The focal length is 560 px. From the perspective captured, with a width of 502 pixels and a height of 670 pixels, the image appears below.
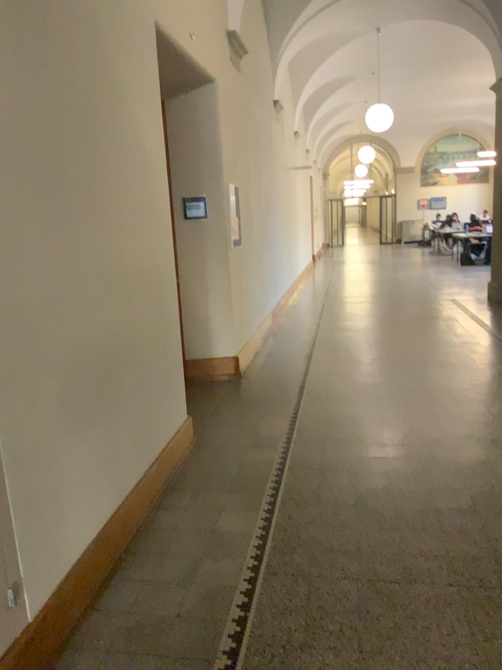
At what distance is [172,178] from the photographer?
16.3ft

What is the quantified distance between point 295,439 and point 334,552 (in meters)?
1.30

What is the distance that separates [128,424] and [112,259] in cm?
83

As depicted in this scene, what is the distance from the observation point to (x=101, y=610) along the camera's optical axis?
222 centimetres

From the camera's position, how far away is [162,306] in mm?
3270

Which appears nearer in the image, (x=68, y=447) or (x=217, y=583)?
(x=68, y=447)

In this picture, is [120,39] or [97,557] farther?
[120,39]

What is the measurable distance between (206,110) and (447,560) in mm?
3985

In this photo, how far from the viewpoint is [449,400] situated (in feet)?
14.4

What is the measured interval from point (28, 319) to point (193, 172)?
11.1 feet

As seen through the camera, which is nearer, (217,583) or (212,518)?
(217,583)

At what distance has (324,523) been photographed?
9.06ft

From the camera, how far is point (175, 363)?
3658 mm

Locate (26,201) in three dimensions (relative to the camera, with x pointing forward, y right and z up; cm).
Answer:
(190, -77, 43)

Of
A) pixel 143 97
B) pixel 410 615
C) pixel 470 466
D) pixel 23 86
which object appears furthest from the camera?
pixel 470 466

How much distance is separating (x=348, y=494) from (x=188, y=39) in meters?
3.20

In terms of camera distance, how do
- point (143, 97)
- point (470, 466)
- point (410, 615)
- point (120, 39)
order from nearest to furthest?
point (410, 615) → point (120, 39) → point (143, 97) → point (470, 466)

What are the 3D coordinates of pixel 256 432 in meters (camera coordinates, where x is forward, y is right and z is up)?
(3.98, 0.05, -0.75)

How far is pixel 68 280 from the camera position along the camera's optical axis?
219 cm

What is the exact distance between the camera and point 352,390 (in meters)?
4.75

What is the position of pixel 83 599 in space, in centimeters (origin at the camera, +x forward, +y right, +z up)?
(221, -66, -108)

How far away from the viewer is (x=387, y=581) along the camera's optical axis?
2.31 metres

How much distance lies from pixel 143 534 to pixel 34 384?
117 centimetres
